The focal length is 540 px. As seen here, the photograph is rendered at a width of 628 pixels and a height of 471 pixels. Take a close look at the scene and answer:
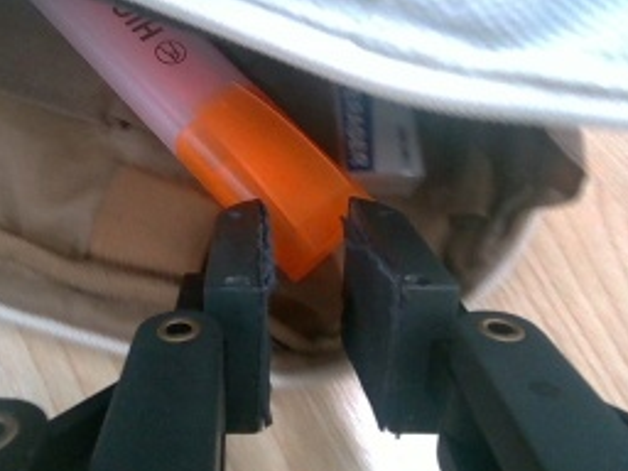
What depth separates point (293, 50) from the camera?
6.5 cm

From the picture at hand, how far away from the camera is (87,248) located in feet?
0.384

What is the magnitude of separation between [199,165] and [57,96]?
59mm

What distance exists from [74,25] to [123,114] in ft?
0.091

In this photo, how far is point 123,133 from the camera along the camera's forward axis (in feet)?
0.415

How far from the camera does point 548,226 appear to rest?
0.459 ft

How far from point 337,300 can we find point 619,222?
0.082 meters

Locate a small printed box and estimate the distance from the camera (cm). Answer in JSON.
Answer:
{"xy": [379, 141], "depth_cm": 12.5}

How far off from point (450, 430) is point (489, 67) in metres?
0.048

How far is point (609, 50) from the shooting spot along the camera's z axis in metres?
0.061

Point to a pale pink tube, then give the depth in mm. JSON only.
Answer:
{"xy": [231, 128], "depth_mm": 95}

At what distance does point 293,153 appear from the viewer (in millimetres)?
96

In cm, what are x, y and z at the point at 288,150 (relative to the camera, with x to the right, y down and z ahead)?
(-0.5, -1.5, 9.6)

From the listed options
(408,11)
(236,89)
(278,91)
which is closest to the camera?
(408,11)

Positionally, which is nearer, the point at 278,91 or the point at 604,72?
the point at 604,72

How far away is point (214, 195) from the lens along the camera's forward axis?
0.098 meters

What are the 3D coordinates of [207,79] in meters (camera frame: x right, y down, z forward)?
(-0.020, -0.029, 0.098)

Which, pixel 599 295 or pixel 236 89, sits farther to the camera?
pixel 599 295

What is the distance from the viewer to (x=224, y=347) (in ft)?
0.228
